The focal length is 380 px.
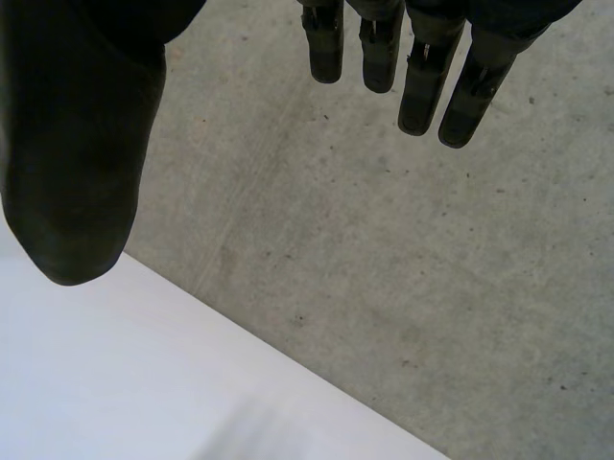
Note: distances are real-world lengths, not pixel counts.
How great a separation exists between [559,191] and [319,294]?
434mm

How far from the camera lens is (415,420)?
2.197 feet

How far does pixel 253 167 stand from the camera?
0.717 m

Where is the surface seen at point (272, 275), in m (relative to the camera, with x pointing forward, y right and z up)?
(0.719, -0.058, -0.092)

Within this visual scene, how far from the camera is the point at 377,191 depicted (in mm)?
667

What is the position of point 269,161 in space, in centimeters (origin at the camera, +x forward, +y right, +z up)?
(70.9, -6.5, 12.3)

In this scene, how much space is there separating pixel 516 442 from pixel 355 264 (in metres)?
0.402

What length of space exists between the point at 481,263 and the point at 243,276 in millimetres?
428

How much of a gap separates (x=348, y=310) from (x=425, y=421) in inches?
9.33

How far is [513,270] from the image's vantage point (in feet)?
2.041

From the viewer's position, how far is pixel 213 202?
0.739m

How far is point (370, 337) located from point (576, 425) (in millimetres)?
353

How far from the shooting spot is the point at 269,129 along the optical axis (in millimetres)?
706

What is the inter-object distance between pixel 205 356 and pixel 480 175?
0.534 meters

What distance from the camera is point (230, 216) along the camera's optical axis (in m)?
0.732

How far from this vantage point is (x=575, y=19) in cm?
58.3

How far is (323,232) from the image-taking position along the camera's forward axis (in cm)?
69.3

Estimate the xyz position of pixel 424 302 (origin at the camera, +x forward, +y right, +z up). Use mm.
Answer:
(657, 210, -132)
